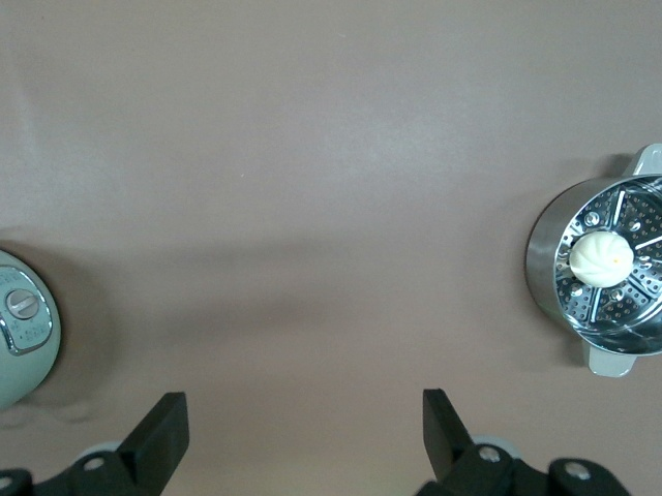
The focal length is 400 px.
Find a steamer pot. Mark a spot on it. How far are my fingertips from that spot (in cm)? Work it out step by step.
Where the fingertips would meet: at (307, 395), depth ≈ 16.4 cm
Steamer pot: at (548, 248), depth ≈ 52.3 cm
Ahead = object depth - fingertip depth = 52.3 - 16.4 = 35.9 cm
Right of the fingertips ≈ 29.4 cm
Down from the fingertips ≈ -6.1 cm
Total distance = √(ahead² + right² + down²) = √(35.9² + 29.4² + (-6.1)²) = 46.8 cm
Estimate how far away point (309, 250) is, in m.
0.581
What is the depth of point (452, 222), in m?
0.572
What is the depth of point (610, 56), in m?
0.532
